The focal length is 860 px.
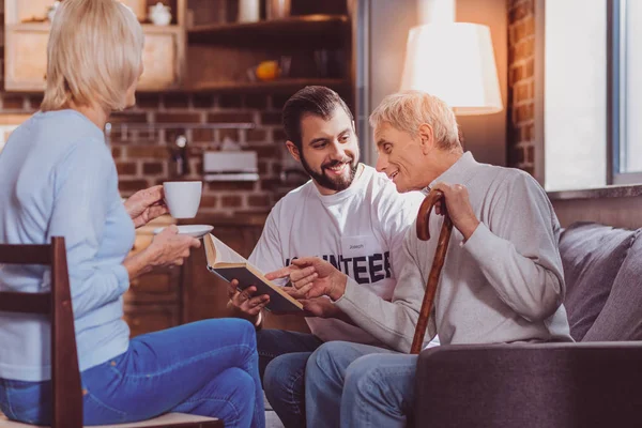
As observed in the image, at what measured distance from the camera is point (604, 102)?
3102 millimetres

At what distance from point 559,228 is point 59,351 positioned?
108 cm

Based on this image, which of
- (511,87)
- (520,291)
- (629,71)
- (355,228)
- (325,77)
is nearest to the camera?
(520,291)

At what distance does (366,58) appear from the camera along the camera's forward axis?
3.79 m

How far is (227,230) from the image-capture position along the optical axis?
452 cm

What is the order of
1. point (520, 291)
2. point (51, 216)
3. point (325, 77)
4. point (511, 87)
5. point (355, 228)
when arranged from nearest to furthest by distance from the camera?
point (51, 216) → point (520, 291) → point (355, 228) → point (511, 87) → point (325, 77)

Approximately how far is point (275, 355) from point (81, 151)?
1142 millimetres

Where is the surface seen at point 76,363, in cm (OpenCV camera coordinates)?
(-39, 24, 137)

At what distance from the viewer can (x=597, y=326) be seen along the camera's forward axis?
1963 millimetres

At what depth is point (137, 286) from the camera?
15.4ft

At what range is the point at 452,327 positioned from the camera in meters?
1.86

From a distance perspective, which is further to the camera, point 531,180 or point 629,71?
point 629,71

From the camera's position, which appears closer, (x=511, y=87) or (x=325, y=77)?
(x=511, y=87)

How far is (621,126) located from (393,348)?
4.63ft

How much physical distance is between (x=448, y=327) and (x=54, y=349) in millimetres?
875

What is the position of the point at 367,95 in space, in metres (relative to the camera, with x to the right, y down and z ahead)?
(0.20, -0.52, 3.78)

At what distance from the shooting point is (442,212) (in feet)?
5.80

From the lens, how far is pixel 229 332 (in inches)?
64.4

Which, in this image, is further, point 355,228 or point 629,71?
point 629,71

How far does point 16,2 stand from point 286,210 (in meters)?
3.00

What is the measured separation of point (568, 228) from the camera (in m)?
2.62

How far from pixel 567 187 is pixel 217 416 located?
202cm

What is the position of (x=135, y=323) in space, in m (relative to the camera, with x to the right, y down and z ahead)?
(-1.02, 0.60, 4.72)
